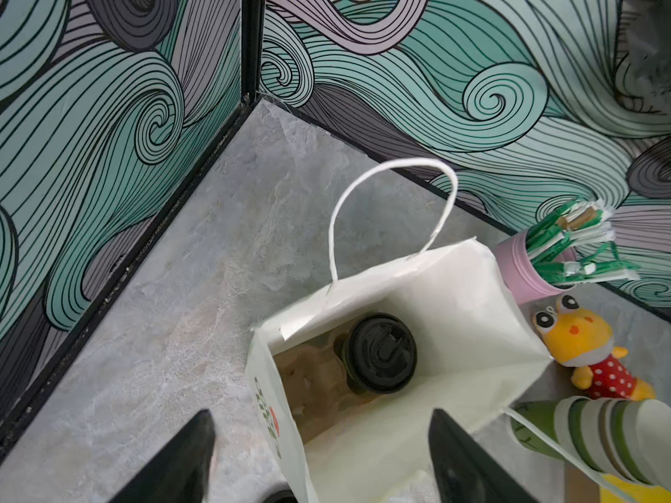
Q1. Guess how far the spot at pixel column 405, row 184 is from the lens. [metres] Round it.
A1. approximately 0.63m

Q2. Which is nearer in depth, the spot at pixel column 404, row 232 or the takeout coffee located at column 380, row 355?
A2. the takeout coffee located at column 380, row 355

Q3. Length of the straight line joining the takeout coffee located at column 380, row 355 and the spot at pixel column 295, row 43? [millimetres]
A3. approximately 534mm

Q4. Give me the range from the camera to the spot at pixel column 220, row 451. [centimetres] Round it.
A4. approximately 35cm

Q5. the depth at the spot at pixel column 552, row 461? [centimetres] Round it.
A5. approximately 49cm

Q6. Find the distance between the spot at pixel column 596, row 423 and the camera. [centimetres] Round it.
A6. approximately 36cm

